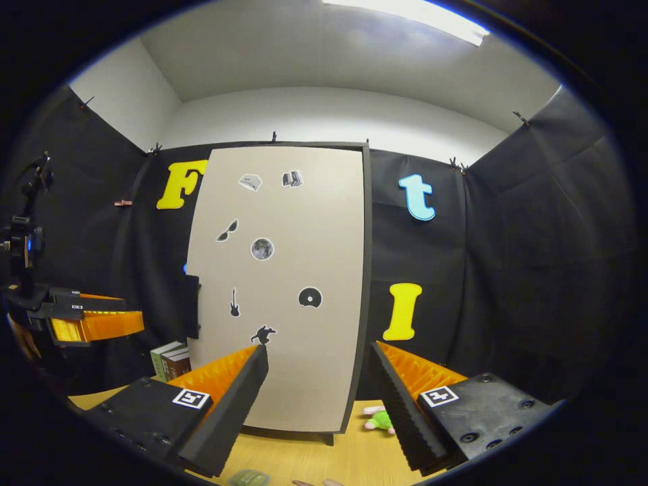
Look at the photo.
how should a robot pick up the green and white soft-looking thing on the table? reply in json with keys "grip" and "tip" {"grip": "gentle pinch around the middle", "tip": "close the jaws slowly so it doesn't get squashed or slip out"}
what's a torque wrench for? it tightens bolts or nuts to a specific set torque.
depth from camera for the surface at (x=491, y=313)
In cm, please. 64.2
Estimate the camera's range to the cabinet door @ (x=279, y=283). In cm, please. 35.3
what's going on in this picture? a wide-angle view past black and orange gripper jaws shows a pale panel with black and white stickers, standing on a wooden table in front of black curtains with big colourful letters on them.
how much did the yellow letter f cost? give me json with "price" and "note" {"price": null, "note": "can't tell the price from a photo, there's nothing showing what it cost"}
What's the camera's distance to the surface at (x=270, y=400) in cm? 30.3
